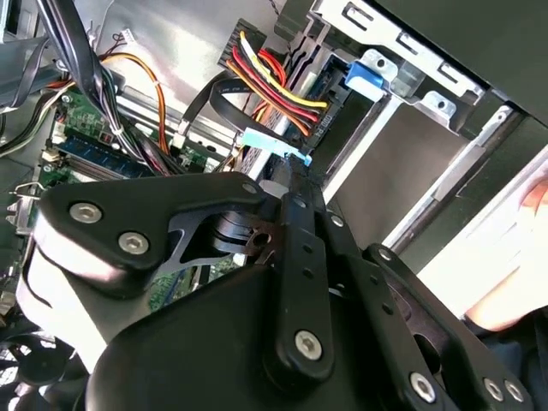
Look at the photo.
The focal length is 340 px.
Measure the pale-blue flat connector at pixel (272, 142) to the spot at pixel (220, 193), straight line.
Close to 0.061 meters.

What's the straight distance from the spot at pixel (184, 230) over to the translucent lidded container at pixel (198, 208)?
I can't tell, because I don't see any translucent lidded container.

